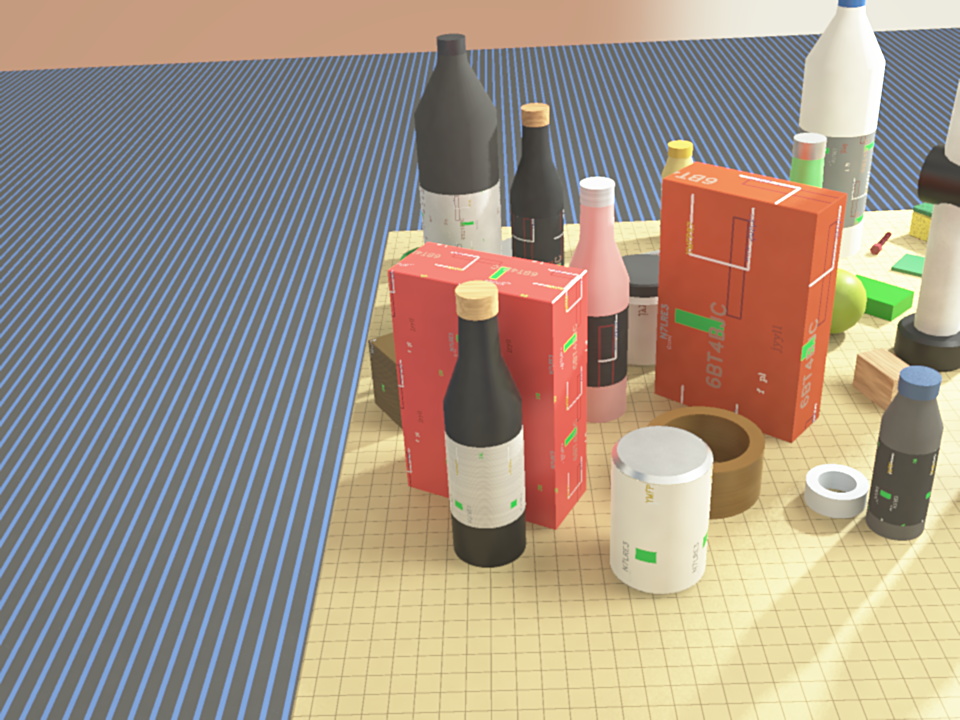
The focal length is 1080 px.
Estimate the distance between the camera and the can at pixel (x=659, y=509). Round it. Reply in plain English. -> Close to 78 centimetres.
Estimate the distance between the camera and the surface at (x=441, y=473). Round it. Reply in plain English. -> Close to 93 centimetres.
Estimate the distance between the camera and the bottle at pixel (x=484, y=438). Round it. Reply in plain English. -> Close to 80 centimetres.
